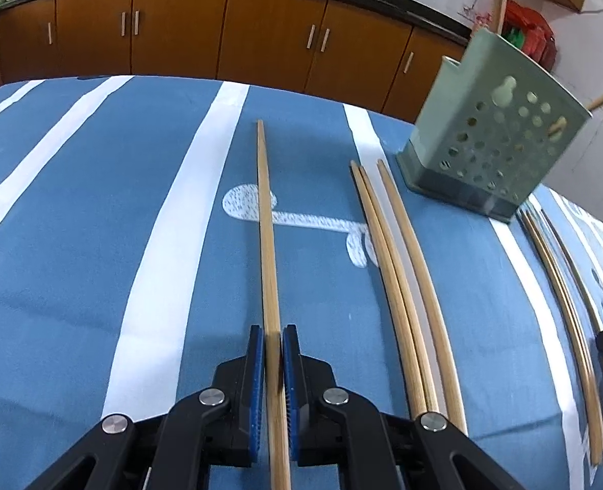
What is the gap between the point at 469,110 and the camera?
185mm

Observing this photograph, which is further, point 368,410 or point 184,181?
point 184,181

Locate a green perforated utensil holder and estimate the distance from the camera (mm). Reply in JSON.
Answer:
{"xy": [491, 140], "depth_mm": 200}

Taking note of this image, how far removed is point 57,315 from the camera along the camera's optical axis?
0.105 meters

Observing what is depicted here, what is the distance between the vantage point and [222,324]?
0.128m

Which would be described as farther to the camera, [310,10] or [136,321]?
[310,10]

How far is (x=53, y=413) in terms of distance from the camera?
3.11 inches

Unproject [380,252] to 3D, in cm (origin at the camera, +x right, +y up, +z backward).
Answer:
(4.7, -0.4, -18.1)

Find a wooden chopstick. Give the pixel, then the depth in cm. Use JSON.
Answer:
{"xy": [267, 227], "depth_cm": 16.9}

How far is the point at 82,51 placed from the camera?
0.905m

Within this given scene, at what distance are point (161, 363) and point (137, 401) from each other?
0.063 feet

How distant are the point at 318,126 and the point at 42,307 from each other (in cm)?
25.4

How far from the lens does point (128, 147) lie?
0.192 metres

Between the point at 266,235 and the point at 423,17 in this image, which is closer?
the point at 266,235

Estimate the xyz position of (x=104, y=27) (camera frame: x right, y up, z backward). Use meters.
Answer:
(-0.763, 0.902, -0.857)

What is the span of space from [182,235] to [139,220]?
0.027 m

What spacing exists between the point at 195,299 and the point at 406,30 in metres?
1.398

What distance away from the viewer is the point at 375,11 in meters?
0.988

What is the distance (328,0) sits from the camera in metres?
0.948
